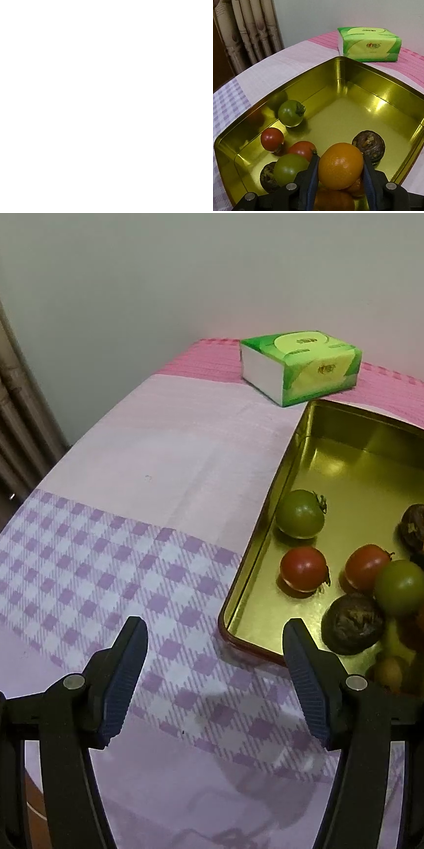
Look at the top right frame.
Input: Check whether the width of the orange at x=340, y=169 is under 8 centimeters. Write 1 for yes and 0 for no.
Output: 1
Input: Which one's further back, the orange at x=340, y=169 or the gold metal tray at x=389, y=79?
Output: It would be the gold metal tray.
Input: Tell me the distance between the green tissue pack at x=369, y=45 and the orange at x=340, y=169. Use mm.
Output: Close to 261 millimeters.
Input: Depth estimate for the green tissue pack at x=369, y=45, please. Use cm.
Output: 25.9 centimeters from the camera.
